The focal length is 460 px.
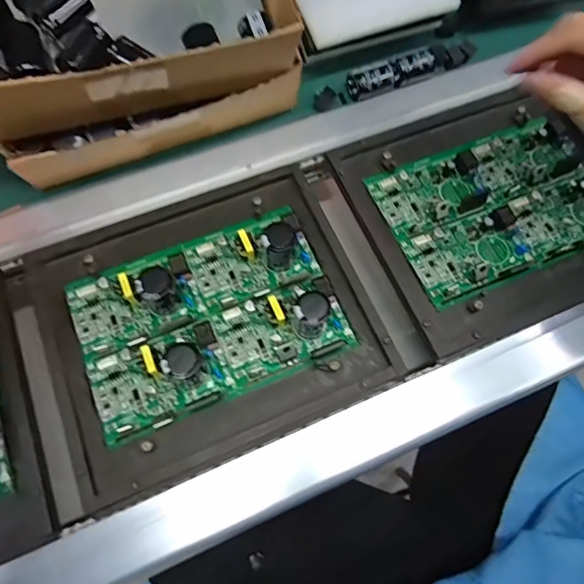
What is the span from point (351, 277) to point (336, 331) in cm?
5.1

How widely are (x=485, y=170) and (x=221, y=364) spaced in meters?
0.329

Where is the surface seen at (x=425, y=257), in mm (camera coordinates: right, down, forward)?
(125, -33, 432)

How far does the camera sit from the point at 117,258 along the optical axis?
1.379 feet

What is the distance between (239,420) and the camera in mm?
372

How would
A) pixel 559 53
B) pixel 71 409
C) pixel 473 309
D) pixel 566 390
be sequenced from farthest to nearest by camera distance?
pixel 566 390
pixel 473 309
pixel 71 409
pixel 559 53

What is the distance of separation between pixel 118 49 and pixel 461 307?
14.16 inches

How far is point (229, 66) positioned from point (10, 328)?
11.36 inches

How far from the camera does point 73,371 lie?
0.382 metres

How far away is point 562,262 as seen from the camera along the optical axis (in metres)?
0.440

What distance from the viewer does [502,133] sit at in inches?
19.45

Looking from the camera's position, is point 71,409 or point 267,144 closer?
point 71,409

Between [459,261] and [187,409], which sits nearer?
[187,409]

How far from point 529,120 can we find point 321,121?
0.223 metres

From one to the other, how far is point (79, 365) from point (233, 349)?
12.9 centimetres

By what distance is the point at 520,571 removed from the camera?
37.9 cm

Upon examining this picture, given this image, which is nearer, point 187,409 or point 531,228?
point 187,409

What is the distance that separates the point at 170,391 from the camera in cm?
38.0

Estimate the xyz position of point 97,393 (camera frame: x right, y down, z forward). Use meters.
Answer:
(-0.159, 0.083, 0.377)

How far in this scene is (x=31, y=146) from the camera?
396 mm

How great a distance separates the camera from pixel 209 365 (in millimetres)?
387

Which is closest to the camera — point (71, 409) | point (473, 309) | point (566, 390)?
point (71, 409)

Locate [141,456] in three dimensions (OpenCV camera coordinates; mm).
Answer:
(-115, 126, 351)
